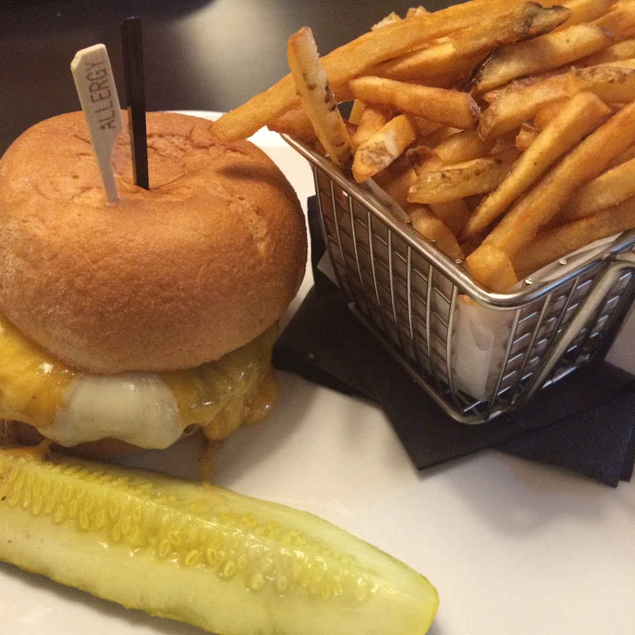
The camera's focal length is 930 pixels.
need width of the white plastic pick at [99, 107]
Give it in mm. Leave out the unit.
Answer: 12
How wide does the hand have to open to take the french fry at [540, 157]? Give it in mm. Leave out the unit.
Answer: 9
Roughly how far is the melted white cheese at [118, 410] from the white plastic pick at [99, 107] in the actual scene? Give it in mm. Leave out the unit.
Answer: 108
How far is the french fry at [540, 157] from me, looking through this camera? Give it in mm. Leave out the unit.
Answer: 302
